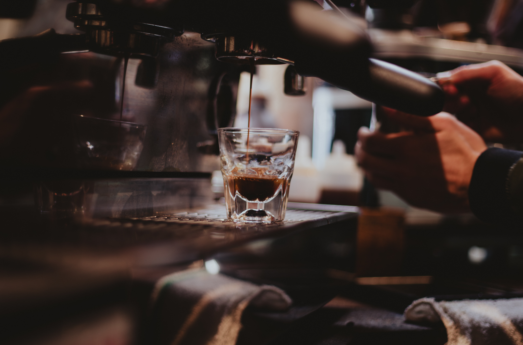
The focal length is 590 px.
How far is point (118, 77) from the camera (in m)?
0.544
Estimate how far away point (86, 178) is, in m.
0.516
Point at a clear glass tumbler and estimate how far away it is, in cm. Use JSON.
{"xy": [257, 172], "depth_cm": 53.7}
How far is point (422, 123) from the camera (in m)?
0.757
